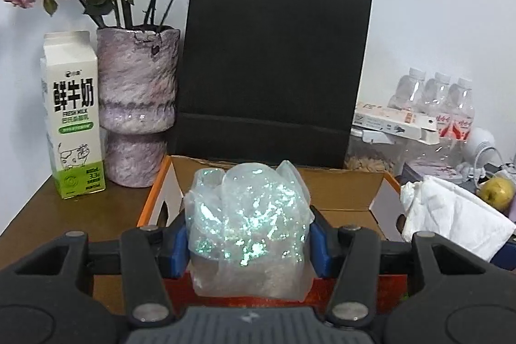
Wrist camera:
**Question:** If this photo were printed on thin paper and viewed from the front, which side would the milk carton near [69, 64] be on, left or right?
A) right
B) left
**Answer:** B) left

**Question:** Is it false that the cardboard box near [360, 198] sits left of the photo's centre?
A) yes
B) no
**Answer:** A) yes

